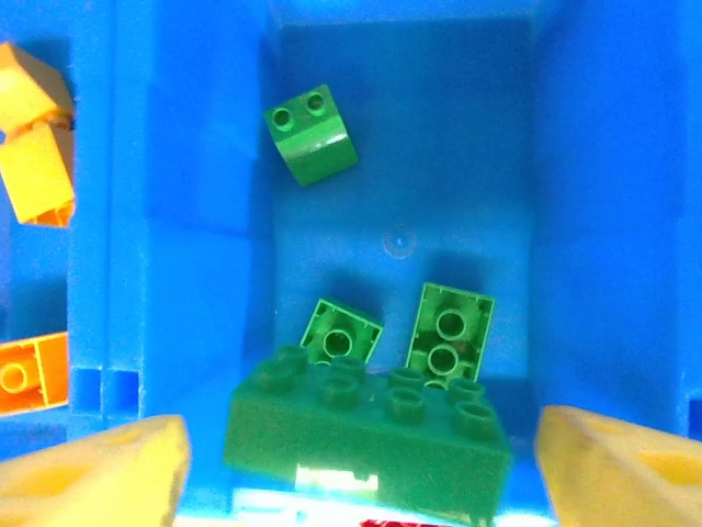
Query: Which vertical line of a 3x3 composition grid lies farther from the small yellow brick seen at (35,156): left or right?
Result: right
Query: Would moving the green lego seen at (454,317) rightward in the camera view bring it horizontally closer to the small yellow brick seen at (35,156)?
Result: no
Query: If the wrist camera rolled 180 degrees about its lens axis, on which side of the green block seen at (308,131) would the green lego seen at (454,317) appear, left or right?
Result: left
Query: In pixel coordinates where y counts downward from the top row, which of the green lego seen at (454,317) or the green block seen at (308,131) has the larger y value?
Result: the green lego
